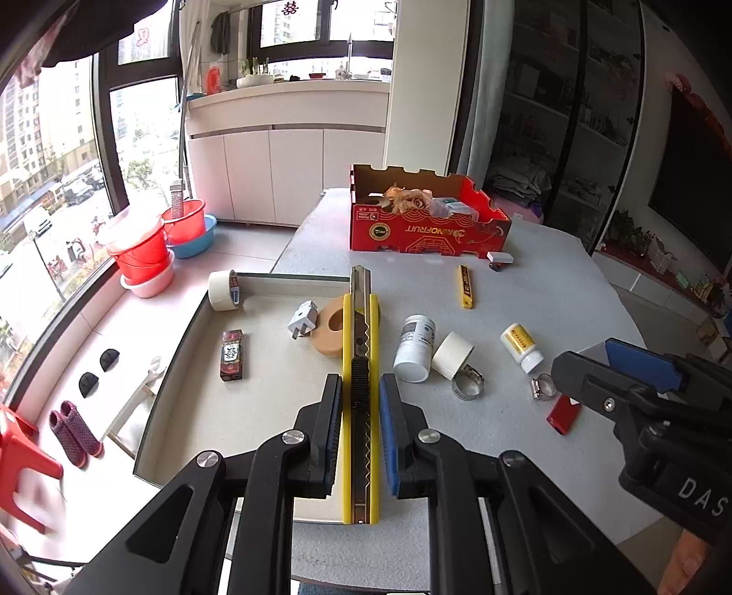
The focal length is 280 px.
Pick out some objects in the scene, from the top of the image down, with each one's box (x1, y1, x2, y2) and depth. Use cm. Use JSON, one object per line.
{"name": "red cardboard box", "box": [350, 165, 511, 258], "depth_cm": 44.6}
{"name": "red plastic bucket", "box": [162, 199, 206, 245], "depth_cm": 125.7}
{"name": "blue plastic basin", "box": [170, 214, 217, 259], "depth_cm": 130.5}
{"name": "red plastic bucket", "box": [109, 227, 168, 284], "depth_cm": 99.4}
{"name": "yellow box cutter", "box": [458, 265, 474, 309], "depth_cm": 39.8}
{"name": "yellow box cutter", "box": [340, 266, 380, 524], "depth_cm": 11.2}
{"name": "roll of tape", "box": [208, 270, 240, 312], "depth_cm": 31.5}
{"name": "shallow white tray", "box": [134, 274, 349, 523], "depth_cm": 24.3}
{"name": "roll of tape", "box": [310, 296, 344, 357], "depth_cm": 29.7}
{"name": "white plastic bottle", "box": [393, 315, 436, 383], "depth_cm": 27.6}
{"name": "white plastic bottle", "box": [501, 323, 544, 374], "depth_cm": 30.4}
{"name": "small dark red box", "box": [220, 330, 243, 381], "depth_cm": 27.6}
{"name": "roll of tape", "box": [432, 332, 474, 380], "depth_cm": 27.7}
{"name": "roll of tape", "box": [452, 364, 484, 400], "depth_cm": 29.9}

